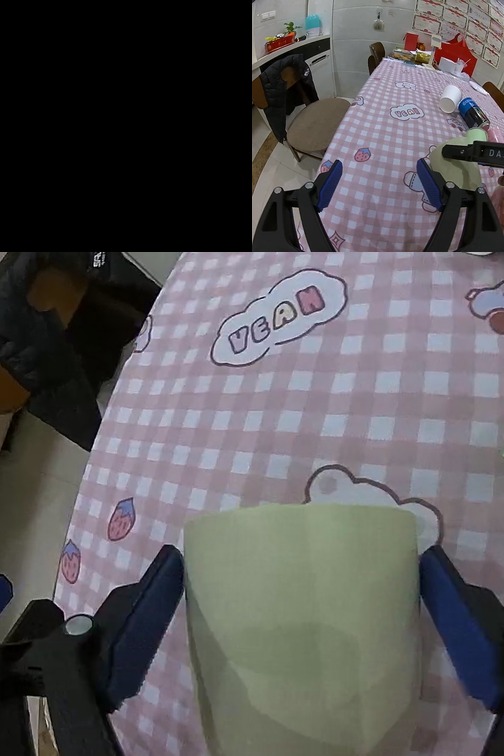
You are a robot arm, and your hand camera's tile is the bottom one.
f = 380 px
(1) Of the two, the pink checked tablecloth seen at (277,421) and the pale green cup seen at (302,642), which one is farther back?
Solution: The pink checked tablecloth
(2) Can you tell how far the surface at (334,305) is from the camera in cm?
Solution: 19.6 cm
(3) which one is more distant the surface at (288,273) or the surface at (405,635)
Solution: The surface at (288,273)
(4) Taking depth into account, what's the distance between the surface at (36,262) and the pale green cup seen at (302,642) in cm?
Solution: 90.9 cm
